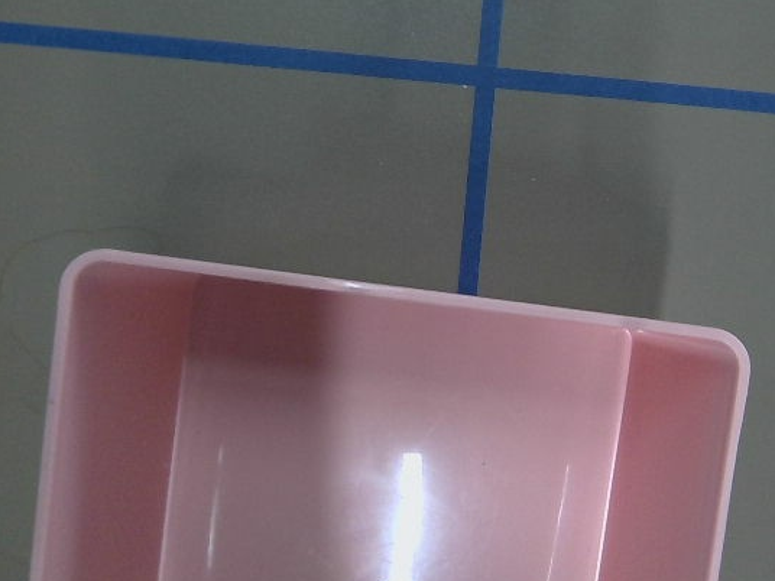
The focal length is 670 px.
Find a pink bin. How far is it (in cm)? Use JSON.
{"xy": [276, 447], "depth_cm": 33.4}
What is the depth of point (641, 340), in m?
0.333
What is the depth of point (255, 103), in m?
0.328
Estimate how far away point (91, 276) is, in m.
0.237
